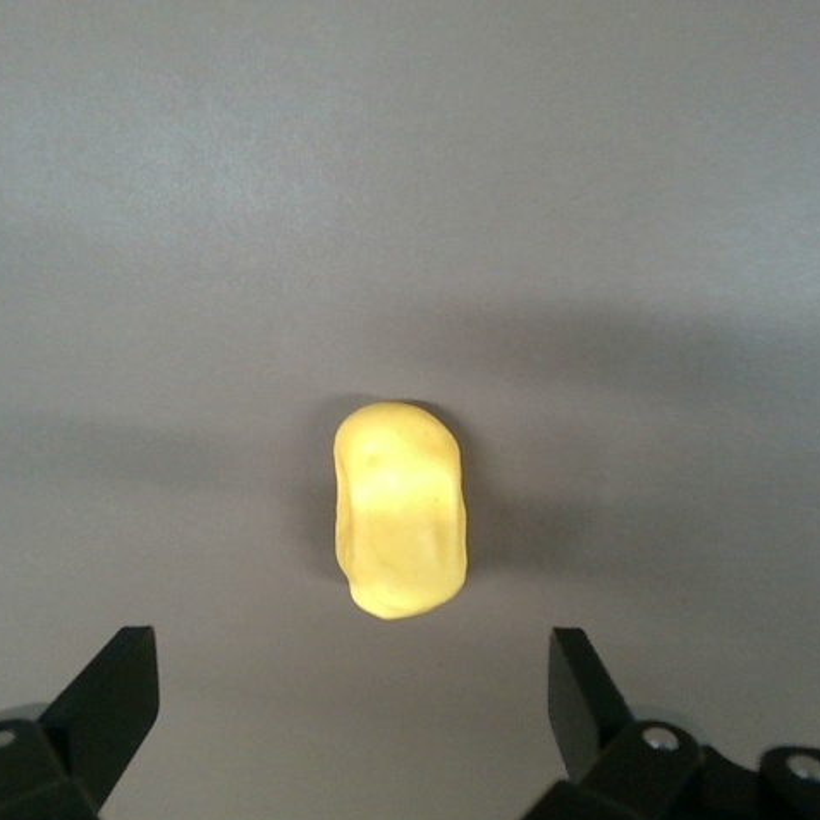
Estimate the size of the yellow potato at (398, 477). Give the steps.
Physical size: about 8.5 cm
Opposite edges: (396, 402), (403, 615)
Size in the image = sqrt((403 - 396)^2 + (615 - 402)^2) = 213 px
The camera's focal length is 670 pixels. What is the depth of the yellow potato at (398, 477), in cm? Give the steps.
Distance from the camera = focal length * physical size / size in the image = 670 * 8.5 / 213 = 26.7 cm
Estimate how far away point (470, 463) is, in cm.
29.8
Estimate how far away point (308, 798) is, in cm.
34.8
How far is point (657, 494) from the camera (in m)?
0.297
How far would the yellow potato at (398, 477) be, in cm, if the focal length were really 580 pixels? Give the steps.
Distance from the camera = focal length * physical size / size in the image = 580 * 8.5 / 213 = 23.1 cm
